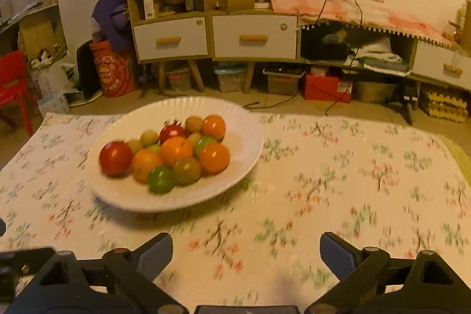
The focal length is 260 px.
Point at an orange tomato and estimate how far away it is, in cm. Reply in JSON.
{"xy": [175, 148], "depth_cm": 27.1}
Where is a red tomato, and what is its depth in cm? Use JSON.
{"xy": [116, 156], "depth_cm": 24.5}
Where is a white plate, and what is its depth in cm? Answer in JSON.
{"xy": [243, 139], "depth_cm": 29.8}
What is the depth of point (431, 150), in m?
0.310
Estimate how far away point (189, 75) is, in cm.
118.4
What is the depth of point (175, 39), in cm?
101.2
